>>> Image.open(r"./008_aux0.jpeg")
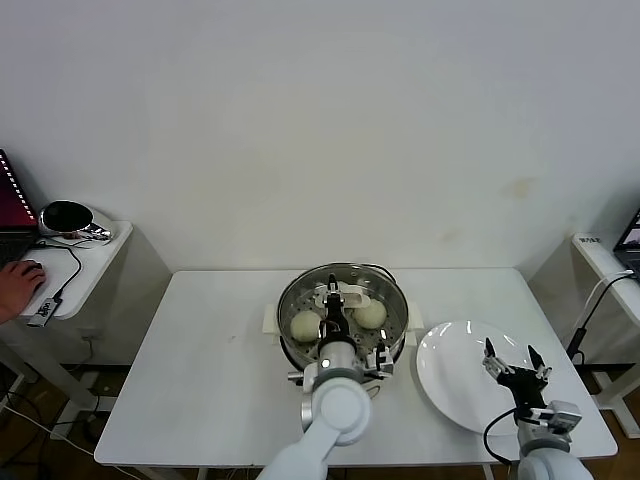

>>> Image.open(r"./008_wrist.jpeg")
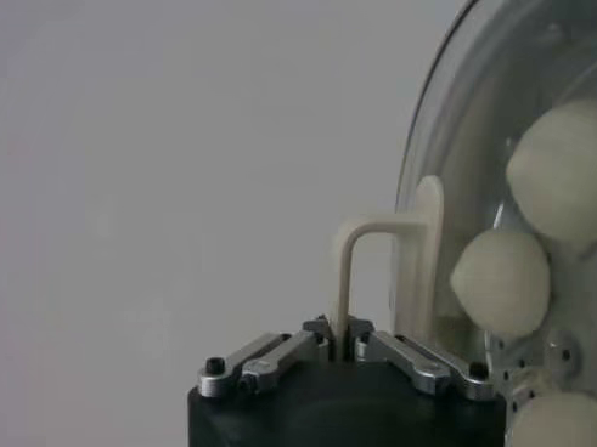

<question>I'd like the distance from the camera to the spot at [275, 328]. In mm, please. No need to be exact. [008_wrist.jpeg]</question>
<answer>523</answer>
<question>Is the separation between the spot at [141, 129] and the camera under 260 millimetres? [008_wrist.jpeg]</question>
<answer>Nope</answer>
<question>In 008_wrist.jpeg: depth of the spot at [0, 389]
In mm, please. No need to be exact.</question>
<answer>519</answer>
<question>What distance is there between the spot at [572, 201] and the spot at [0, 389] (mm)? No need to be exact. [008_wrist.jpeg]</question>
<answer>646</answer>
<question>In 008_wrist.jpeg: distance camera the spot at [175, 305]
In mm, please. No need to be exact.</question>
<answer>514</answer>
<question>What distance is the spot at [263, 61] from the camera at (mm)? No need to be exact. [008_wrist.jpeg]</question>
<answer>474</answer>
